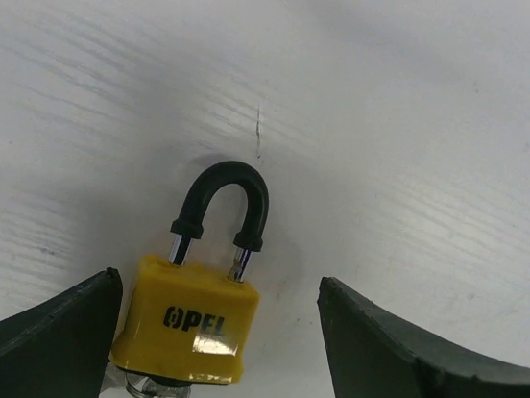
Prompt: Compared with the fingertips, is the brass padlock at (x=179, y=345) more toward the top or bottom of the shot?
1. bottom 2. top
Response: 1.

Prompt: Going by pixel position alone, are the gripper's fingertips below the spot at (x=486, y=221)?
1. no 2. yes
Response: 2.

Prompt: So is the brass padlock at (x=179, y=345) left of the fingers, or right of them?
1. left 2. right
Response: 1.

